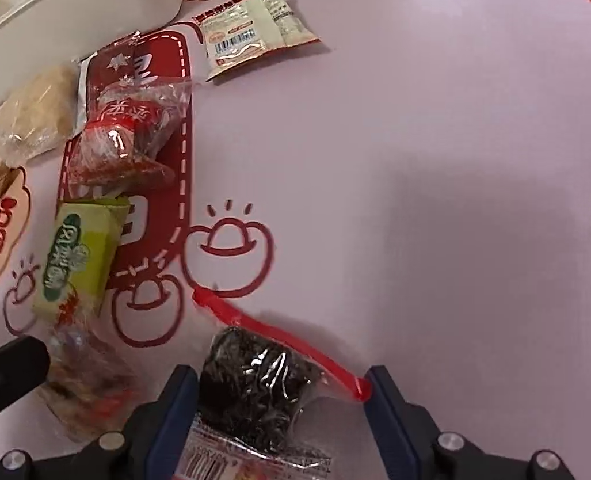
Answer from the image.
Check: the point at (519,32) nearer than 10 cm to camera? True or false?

false

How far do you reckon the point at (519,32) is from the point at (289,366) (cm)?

28.3 cm

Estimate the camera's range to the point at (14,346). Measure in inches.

3.4 in

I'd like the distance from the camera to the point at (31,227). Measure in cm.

18.0 cm

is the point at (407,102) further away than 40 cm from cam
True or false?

false

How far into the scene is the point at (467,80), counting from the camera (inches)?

7.0 in

